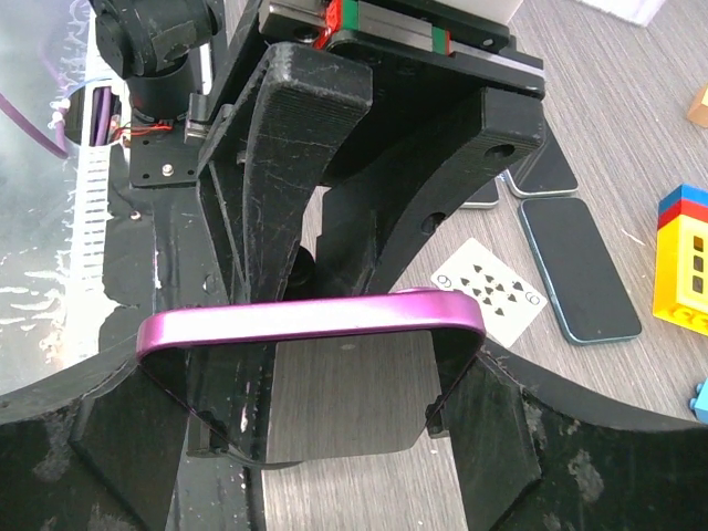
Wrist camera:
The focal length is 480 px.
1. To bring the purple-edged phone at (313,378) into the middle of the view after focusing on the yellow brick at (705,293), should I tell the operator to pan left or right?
Left
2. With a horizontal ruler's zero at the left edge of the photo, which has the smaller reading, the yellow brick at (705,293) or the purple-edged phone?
The purple-edged phone
